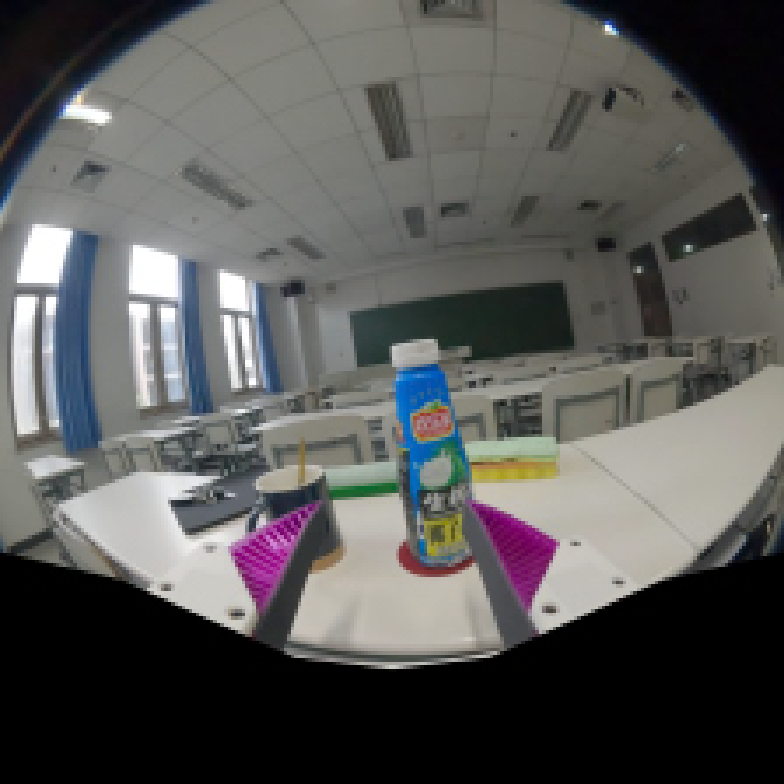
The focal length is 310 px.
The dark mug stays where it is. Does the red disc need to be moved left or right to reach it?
left
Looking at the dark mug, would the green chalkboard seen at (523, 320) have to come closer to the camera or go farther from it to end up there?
closer
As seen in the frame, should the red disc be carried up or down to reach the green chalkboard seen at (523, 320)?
up
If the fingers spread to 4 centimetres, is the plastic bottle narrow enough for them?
no
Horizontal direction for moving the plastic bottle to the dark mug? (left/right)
left
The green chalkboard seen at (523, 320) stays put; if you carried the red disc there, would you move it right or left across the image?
right
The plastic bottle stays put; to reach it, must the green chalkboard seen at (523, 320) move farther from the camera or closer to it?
closer
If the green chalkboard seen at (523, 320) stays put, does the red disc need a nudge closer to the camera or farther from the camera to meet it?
farther
